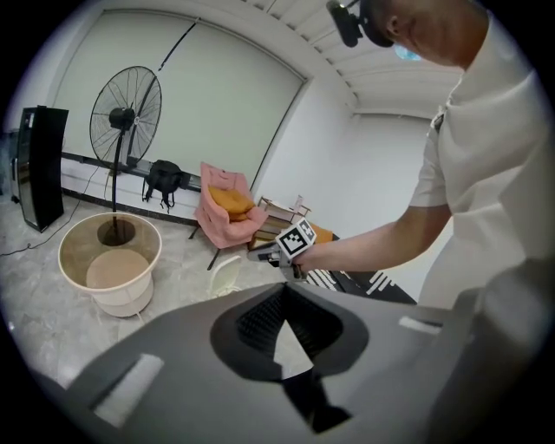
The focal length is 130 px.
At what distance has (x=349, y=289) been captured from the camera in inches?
45.57

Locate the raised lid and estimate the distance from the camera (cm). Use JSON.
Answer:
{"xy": [228, 274], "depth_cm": 58.6}

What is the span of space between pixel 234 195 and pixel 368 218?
1.685 meters

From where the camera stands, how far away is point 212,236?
45.47 inches

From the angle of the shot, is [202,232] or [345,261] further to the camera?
[202,232]

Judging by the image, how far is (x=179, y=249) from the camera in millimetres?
1138

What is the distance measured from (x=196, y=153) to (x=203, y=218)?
0.900 metres

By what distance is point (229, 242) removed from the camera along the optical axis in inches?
47.28

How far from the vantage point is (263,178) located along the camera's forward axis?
1693 mm

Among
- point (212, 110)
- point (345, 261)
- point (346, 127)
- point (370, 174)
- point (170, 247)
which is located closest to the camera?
point (345, 261)

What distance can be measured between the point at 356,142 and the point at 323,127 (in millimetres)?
623

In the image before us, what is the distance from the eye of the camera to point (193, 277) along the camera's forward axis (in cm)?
97.1

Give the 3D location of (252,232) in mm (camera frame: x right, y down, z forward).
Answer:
(-277, 135, 1399)

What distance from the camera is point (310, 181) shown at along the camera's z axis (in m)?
2.022

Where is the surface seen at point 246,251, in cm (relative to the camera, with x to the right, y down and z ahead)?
(-41.4, 41.5, 166.3)

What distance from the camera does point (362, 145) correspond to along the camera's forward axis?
1.692 m

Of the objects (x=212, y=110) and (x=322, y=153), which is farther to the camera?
(x=322, y=153)

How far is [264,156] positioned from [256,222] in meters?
1.022
